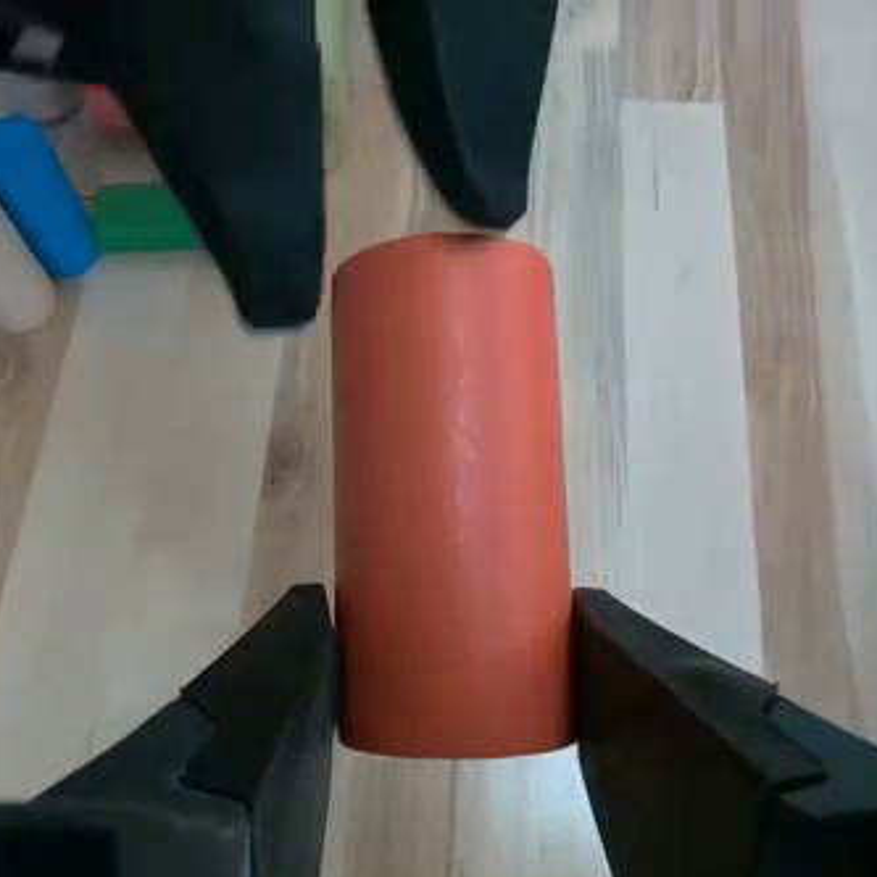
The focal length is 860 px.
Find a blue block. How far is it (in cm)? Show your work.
Pixel: (9, 148)
Edges: (10, 217), (64, 176)
Span in pixels = √((64 - 10)² + (217 - 176)²) = 68 px
Physical span ≈ 2.5 cm
Depth = focal length × physical span / span in pixels = 860 × 2.5 / 68 = 31.6 cm
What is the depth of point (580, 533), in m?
0.30
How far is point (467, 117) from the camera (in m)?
0.09
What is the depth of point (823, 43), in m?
0.38
